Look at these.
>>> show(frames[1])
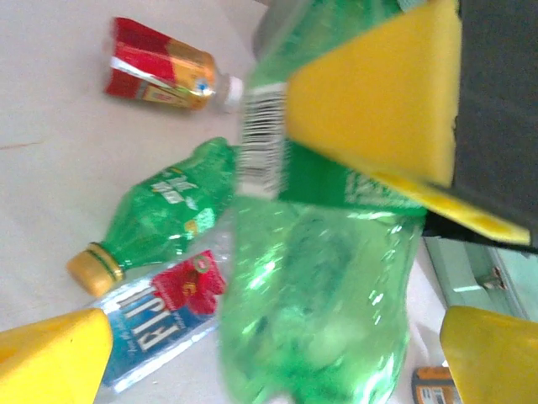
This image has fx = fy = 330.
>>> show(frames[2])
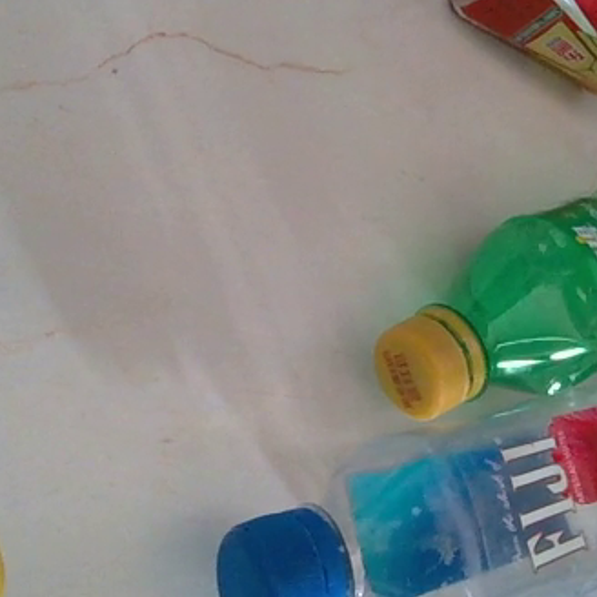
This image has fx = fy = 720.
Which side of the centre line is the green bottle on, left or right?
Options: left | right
right

